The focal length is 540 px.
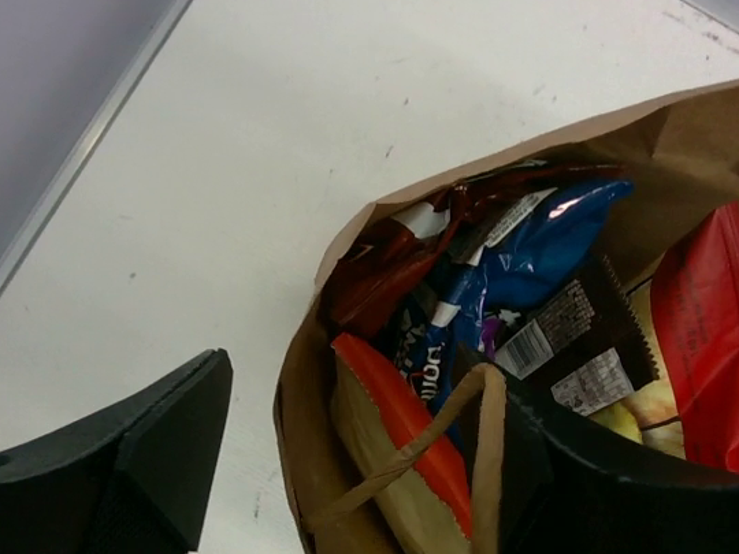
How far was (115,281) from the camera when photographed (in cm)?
42.6

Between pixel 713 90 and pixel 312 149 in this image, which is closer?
pixel 713 90

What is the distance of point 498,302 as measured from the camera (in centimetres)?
26.6

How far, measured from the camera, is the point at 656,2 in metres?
0.50

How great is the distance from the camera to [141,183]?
17.28 inches

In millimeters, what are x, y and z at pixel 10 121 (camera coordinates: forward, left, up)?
(398, 268, 116)

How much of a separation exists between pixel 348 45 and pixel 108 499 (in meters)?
0.46

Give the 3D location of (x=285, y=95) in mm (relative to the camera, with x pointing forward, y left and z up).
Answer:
(459, 72, 154)

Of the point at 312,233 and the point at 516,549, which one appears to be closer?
the point at 516,549

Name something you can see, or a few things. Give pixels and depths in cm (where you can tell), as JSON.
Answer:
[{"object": "brown wrapper", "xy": [563, 338], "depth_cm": 25.6}, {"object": "blue chip bag", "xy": [535, 242], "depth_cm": 23.8}, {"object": "twine handle", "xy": [426, 441]}]

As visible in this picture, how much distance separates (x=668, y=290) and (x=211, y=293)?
329mm

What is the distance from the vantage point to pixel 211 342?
425mm

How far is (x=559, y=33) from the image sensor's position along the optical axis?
19.17 inches

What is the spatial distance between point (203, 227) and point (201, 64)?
141mm

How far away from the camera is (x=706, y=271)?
0.685 feet

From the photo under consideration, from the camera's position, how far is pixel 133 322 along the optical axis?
1.386ft

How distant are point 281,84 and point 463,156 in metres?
0.17

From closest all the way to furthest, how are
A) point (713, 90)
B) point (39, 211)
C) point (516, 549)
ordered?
point (516, 549), point (713, 90), point (39, 211)
